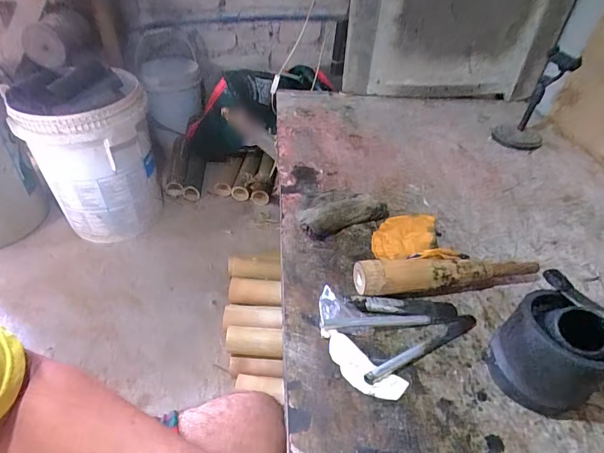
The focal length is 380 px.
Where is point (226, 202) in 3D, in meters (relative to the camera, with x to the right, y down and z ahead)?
(-0.315, -0.100, 1.586)

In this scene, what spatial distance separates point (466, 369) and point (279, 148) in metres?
0.587

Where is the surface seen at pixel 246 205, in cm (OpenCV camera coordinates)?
(-22.9, -8.5, 156.8)

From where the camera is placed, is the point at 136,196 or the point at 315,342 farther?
the point at 136,196

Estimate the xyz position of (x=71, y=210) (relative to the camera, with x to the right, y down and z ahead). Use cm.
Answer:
(-77.4, -5.3, 124.4)

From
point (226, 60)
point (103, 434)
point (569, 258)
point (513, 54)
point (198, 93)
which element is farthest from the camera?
point (226, 60)

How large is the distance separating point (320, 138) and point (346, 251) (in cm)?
40.8

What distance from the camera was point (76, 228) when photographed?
1302mm

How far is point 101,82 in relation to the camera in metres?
1.186

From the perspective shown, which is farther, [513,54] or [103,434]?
[513,54]

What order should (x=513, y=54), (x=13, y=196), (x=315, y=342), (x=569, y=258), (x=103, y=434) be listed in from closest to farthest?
(x=103, y=434), (x=315, y=342), (x=569, y=258), (x=513, y=54), (x=13, y=196)

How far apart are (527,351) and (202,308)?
0.930 metres

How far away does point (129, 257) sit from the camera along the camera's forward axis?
1315mm

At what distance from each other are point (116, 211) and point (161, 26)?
2.637 feet

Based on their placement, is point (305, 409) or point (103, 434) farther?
point (305, 409)

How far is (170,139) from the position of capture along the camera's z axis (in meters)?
1.800

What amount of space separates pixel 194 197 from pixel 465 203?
3.536ft

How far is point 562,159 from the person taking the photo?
0.941m

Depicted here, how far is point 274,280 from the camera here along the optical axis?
1128 mm

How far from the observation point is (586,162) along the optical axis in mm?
925

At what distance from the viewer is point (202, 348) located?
41.67 inches

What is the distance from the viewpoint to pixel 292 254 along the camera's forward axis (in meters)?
0.612

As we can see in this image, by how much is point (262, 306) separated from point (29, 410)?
0.770 m
